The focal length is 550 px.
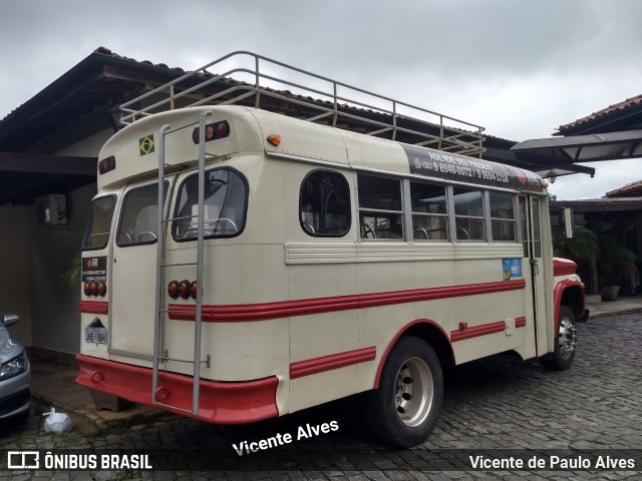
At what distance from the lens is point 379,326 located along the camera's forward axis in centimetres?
442

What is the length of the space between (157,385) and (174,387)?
171 millimetres

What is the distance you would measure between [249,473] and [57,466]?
5.49 ft

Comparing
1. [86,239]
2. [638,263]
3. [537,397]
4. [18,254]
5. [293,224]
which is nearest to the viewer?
[293,224]

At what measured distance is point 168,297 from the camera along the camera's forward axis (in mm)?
3938

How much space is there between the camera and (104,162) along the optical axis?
195 inches

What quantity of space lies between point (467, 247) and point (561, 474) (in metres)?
2.16

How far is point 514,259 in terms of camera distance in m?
6.11

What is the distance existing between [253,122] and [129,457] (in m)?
2.97

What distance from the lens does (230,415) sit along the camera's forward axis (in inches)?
136

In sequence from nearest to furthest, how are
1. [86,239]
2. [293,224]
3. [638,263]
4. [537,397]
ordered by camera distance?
[293,224] → [86,239] → [537,397] → [638,263]

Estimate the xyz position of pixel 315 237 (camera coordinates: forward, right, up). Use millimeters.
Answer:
(4008, -40, 18)

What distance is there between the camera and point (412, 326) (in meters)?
4.81

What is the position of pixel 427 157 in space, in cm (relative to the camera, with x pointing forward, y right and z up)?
(512, 100, 78)

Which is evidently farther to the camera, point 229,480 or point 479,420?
point 479,420

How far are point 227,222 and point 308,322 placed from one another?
903mm

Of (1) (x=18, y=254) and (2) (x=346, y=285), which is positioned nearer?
(2) (x=346, y=285)

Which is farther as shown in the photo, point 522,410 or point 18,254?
point 18,254

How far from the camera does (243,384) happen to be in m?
3.48

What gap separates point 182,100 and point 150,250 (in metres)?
3.40

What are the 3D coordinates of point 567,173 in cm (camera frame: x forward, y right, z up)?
(1298, 585, 158)

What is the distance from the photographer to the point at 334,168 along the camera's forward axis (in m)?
4.23

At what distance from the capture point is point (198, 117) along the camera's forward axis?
13.2 ft
